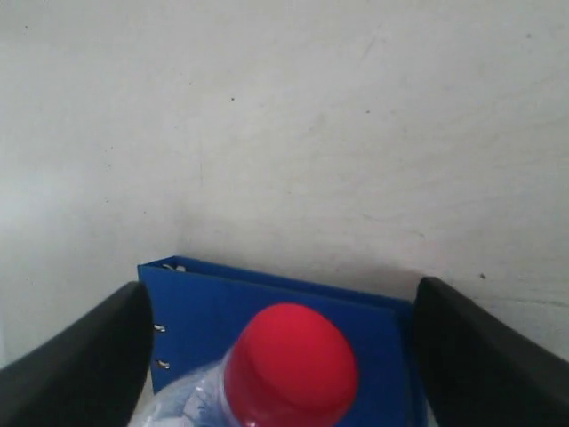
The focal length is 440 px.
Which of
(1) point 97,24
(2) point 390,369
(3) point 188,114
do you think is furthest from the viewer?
(1) point 97,24

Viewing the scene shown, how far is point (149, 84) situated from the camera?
0.249 m

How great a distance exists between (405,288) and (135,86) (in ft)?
0.702

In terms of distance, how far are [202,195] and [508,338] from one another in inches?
6.29

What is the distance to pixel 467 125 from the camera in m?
0.112

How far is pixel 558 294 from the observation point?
100mm

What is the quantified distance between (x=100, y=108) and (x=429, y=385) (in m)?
0.288

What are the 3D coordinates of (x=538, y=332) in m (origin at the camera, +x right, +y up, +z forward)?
(0.060, -0.032, 0.104)

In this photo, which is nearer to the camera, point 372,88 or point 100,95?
point 372,88

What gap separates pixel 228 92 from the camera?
190 millimetres

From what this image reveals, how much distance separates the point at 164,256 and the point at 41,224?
1.007 feet

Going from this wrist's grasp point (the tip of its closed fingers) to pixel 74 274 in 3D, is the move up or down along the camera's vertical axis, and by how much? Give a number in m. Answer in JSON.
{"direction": "down", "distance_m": 0.043}

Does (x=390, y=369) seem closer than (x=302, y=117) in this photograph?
Yes

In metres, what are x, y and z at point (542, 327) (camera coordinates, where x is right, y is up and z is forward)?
(0.061, -0.031, 0.104)

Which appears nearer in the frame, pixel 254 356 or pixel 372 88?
pixel 254 356

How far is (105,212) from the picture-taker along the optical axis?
13.00 inches

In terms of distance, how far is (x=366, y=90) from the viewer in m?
0.134

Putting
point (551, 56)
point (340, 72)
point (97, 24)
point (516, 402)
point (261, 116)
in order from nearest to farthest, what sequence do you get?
point (516, 402)
point (551, 56)
point (340, 72)
point (261, 116)
point (97, 24)

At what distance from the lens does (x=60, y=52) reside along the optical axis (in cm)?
36.6

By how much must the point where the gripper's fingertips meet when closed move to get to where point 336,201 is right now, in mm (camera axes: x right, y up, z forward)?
(19, 30, 29)

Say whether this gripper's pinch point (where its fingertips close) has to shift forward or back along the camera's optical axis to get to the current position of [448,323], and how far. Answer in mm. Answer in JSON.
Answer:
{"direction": "back", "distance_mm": 25}

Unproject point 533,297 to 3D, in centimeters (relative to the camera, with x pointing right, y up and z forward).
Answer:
(5.9, -2.4, 10.4)

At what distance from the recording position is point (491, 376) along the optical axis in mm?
72

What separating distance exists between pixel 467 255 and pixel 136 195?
0.219m

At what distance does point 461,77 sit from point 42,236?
19.88 inches

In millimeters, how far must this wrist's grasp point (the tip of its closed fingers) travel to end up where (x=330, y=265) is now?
40

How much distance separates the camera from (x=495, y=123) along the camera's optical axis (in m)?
0.106
